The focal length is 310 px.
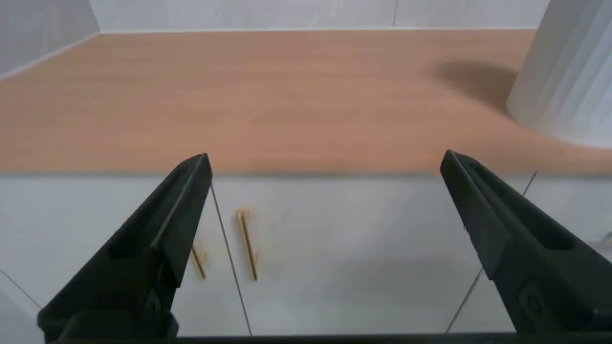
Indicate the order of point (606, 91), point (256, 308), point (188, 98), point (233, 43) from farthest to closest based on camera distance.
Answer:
point (233, 43) > point (256, 308) > point (188, 98) > point (606, 91)

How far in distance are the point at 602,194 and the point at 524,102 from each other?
154mm

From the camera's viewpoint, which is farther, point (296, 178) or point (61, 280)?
point (61, 280)

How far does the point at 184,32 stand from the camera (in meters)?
0.811

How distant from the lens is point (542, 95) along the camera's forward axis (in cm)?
36.6

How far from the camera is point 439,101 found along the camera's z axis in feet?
1.509

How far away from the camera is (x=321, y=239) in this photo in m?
0.448

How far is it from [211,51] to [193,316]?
0.561 meters

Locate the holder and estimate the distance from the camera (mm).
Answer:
[569,66], 335 mm

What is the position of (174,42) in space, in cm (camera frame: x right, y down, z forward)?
(-31.3, -32.4, 74.5)

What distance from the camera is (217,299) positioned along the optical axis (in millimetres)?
577

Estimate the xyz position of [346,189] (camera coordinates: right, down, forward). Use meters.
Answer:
(0.051, 0.015, 0.381)

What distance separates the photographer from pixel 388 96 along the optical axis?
47.7 cm

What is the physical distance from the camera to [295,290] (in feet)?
1.806

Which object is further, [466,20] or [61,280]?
[466,20]

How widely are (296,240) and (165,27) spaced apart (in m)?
0.708

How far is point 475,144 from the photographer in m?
0.367

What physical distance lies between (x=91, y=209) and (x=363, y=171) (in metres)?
0.360
